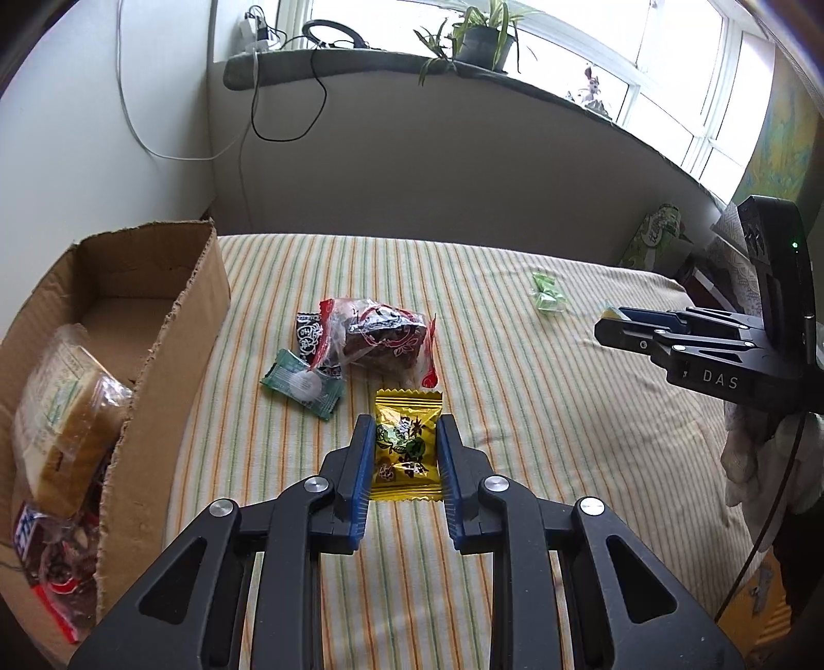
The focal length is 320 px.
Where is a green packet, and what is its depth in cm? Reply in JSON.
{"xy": [319, 391], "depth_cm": 17.0}
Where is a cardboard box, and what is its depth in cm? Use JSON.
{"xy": [147, 291], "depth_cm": 18.8}
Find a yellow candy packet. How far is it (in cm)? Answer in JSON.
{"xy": [405, 415], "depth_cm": 11.3}
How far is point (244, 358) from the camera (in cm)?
18.0
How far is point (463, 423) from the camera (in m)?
0.18
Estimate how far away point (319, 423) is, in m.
0.16
